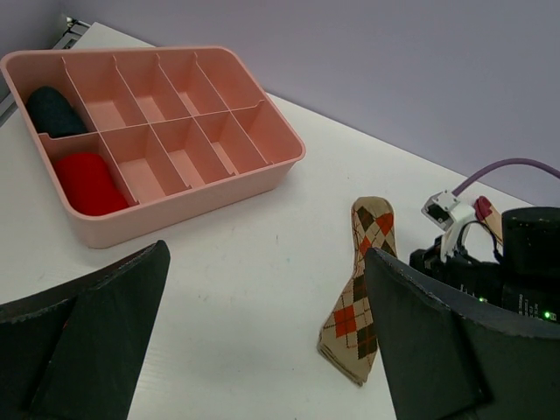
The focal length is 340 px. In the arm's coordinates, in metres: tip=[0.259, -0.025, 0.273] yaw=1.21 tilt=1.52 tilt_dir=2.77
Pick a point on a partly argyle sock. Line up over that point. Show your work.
Partly argyle sock: pixel (346, 336)
Going straight down, the gripper lands at: (170, 371)
Error right in the picture ≈ 0.210 m
Error up in the picture ≈ 0.062 m
Picture right, in the arm's axes = (cos(yaw), sin(yaw)) = (cos(1.21), sin(1.21)) = (0.353, 0.936)
Picture up, in the arm's axes = (-sin(yaw), cos(yaw)) = (-0.936, 0.353)
Move = error right × picture right + error up × picture up = 0.210 × (0.353, 0.936) + 0.062 × (-0.936, 0.353) = (0.016, 0.218) m
Goal = tip + move = (0.259, -0.025) + (0.016, 0.218) = (0.275, 0.193) m
Distance to move = √(0.016² + 0.218²) = 0.219 m
Lined up before moving (within 0.02 m)? 0.219 ≥ 0.02, so no
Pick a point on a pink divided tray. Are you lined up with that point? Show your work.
Pink divided tray: pixel (193, 140)
Going straight down, the gripper lands at: (170, 371)
Error right in the picture ≈ -0.033 m (measured parallel to the ground, though from here the point appears right of the landing spot)
Error up in the picture ≈ 0.279 m
Picture right, in the arm's axes = (cos(yaw), sin(yaw)) = (cos(1.21), sin(1.21)) = (0.353, 0.936)
Picture up, in the arm's axes = (-sin(yaw), cos(yaw)) = (-0.936, 0.353)
Move = error right × picture right + error up × picture up = -0.033 × (0.353, 0.936) + 0.279 × (-0.936, 0.353) = (-0.273, 0.068) m
Goal = tip + move = (0.259, -0.025) + (-0.273, 0.068) = (-0.014, 0.043) m
Distance to move = √((-0.273)² + 0.068²) = 0.281 m
Lined up (within 0.02 m)? 0.281 ≥ 0.02, so no
